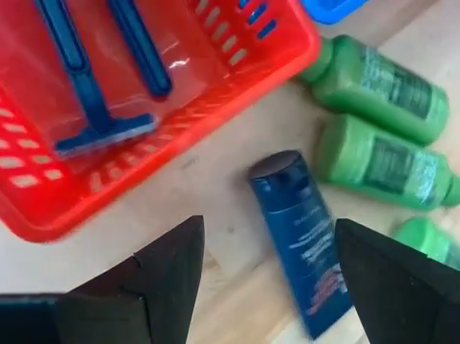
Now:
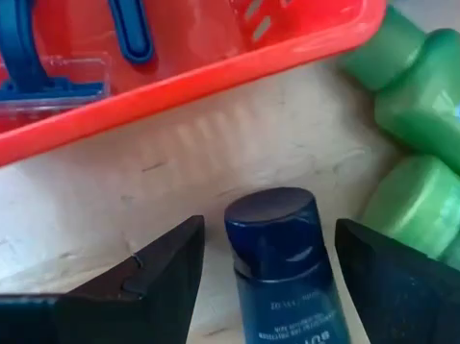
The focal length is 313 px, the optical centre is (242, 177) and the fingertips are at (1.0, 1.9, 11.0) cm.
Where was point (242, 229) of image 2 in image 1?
[262, 177]
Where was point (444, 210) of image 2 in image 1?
[360, 146]
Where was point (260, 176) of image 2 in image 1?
[253, 149]
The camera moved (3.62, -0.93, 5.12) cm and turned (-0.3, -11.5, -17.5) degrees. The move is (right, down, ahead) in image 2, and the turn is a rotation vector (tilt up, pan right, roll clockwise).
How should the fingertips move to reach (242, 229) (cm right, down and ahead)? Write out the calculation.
In image 1: (262, 177)
Lens distortion: small
With the camera's turn undone = (262, 177) rotated by (0.3, 11.5, 17.5) degrees = (325, 191)
Parallax in x = 325 - 242 = 83 px
Pixels from centre = 325 - 242 = 83 px
Depth = (focal length * move right - pixels from centre * move ahead) / parallax = (313 * 3.62 - 83 * 5.12) / 83 = (1133.06 - 424.96) / 83 = 708.1 / 83 = 8.5 cm
Right of the camera = (x - centre x) * depth / focal length = (242 - 242) * 8.5 / 313 = 0.0 cm
Down from the camera = (y - centre y) * depth / focal length = (229 - 177) * 8.5 / 313 = 1.4 cm
Offset = (right, down, depth) - fingertips = (0.0, 1.4, 8.5) - (1.0, 1.9, 11.0) = (-1.0, -0.5, -2.5) cm
Between the fingers? maybe
